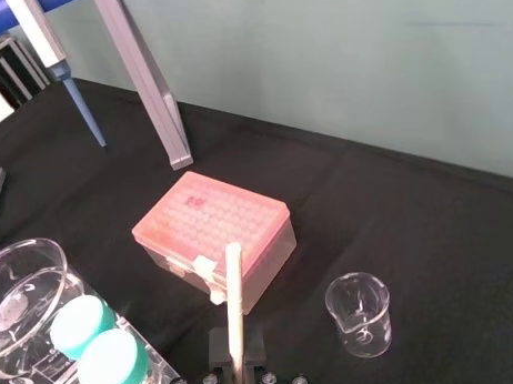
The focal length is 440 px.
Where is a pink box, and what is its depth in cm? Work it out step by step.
Pixel: (203, 214)
Edges: (164, 195), (277, 272)
Apparent span = sqrt((277 - 164)**2 + (272 - 195)**2) = 137 px
True span ~ 12.3 cm
Distance = focal length * true span / apparent span = 440 * 12.3 / 137 = 39.5 cm
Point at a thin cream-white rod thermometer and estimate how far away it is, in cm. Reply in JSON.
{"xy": [235, 313], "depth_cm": 15.5}
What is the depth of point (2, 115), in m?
1.691
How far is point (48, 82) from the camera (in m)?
1.714
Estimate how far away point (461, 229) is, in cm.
34.1
